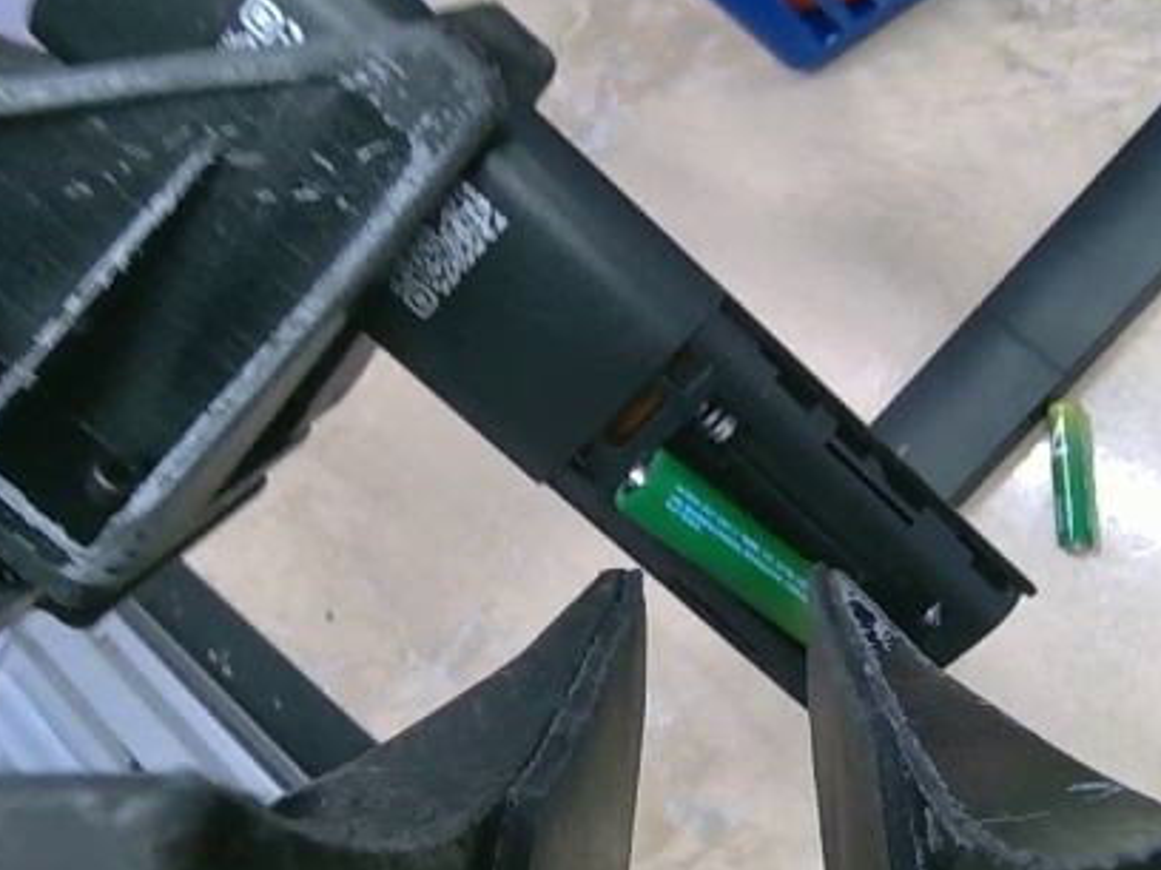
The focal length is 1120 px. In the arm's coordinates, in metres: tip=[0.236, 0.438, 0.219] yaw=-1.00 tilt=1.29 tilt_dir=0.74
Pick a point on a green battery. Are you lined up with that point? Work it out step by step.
Green battery: pixel (661, 498)
Where the gripper would land if lowered straight down: (745, 606)
Offset right in the image: about -0.004 m
Offset up in the image: about 0.012 m
Image right, in the arm's axes = (cos(yaw), sin(yaw)) = (cos(-1.00), sin(-1.00)) = (0.540, -0.841)
Image up, in the arm's axes = (-sin(yaw), cos(yaw)) = (0.841, 0.540)
Move = offset right * image right + offset up * image up = -0.004 * (0.540, -0.841) + 0.012 * (0.841, 0.540) = (0.008, 0.010) m
Goal = tip + move = (0.236, 0.438) + (0.008, 0.010) = (0.244, 0.448) m
Distance to move = sqrt(0.008^2 + 0.010^2) = 0.013 m
Lined up (within 0.02 m)? 0.013 < 0.02, so yes
